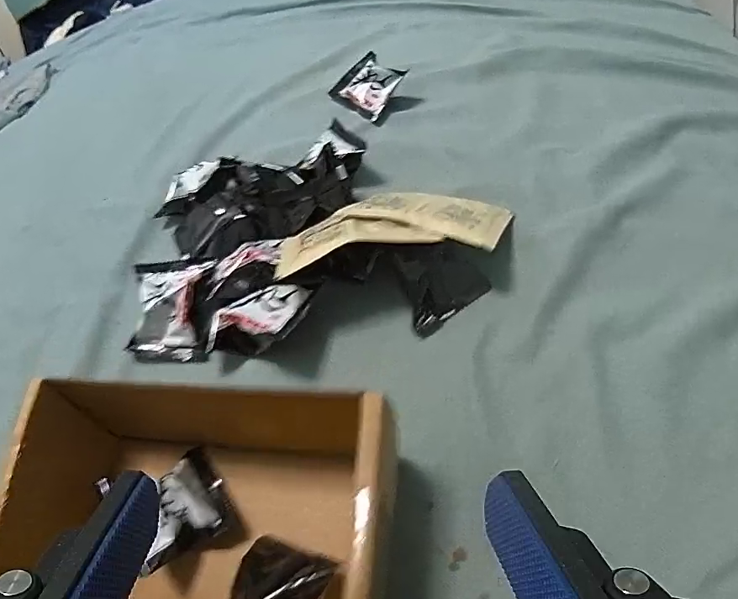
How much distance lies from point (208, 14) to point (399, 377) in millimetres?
697

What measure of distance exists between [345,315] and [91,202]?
292 mm

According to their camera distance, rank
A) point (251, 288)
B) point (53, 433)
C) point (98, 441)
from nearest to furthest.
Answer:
point (53, 433) < point (98, 441) < point (251, 288)

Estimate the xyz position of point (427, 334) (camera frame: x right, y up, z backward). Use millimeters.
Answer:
(33, -19, -287)

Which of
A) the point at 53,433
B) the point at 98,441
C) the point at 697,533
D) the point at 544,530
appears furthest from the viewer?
the point at 98,441

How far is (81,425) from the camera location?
0.794ft

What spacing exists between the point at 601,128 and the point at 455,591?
352 mm

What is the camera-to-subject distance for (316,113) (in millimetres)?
444

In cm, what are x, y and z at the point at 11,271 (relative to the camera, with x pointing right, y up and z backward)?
(-32.7, 3.2, -39.5)

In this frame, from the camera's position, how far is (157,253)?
367mm

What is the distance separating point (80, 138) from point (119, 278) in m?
0.291

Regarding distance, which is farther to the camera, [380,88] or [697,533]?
[380,88]

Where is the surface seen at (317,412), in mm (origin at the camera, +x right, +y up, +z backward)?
(-21, -47, -211)

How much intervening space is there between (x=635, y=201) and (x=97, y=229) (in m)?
0.424

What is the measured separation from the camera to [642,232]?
305 mm

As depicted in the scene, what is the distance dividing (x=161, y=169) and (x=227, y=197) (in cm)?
12.8

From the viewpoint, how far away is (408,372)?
0.904 ft

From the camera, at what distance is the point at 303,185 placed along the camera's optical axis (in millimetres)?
332

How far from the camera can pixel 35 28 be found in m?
1.534

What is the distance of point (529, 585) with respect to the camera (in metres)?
0.085

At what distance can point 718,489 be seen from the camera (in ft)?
0.663

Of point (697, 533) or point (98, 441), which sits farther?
point (98, 441)

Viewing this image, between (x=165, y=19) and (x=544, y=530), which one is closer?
(x=544, y=530)
